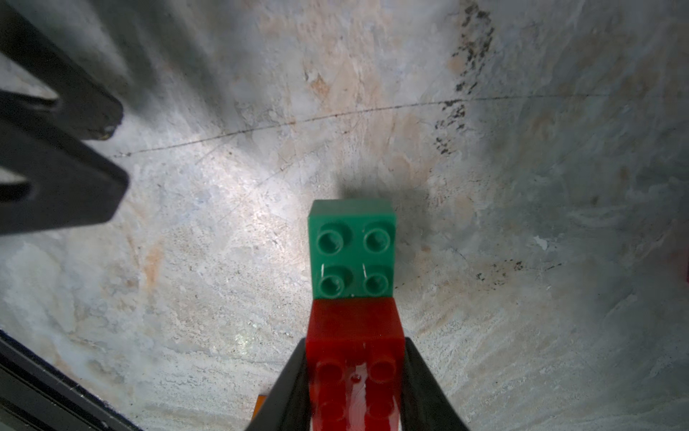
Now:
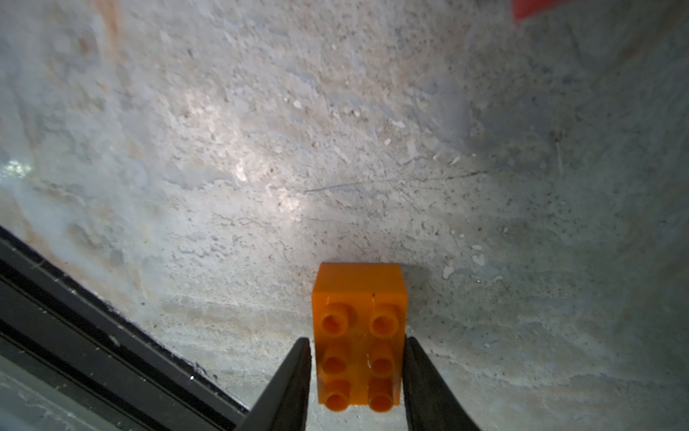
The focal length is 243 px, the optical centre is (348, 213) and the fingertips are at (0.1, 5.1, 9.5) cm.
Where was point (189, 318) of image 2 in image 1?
[163, 414]
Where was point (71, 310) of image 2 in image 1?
[77, 406]
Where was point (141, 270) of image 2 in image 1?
[135, 387]
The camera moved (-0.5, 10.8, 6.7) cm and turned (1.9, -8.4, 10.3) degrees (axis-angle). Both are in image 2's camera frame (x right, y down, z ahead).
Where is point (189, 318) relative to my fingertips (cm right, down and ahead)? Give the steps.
In image 1: (163, 414)
Lens distortion: small, but non-square pixels can throw off triangulation
Estimated depth ≈ 10.7 cm
Right of the camera ≈ -7.1 cm
Down from the camera ≈ 4.3 cm
From the fingertips = (right, down, depth) − fingertips = (-7.1, 4.3, 10.7) − (0.1, 5.1, 9.5) = (-7.2, -0.8, 1.2) cm
Between the fingers? no
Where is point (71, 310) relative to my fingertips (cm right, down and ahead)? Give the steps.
In image 1: (77, 406)
Lens distortion: small, but non-square pixels can throw off triangulation
Estimated depth ≈ 10.6 cm
Right of the camera ≈ -12.2 cm
Down from the camera ≈ 4.0 cm
From the fingertips = (right, down, depth) − fingertips = (-12.2, 4.0, 10.6) − (0.1, 5.1, 9.5) = (-12.3, -1.1, 1.1) cm
Between the fingers? no
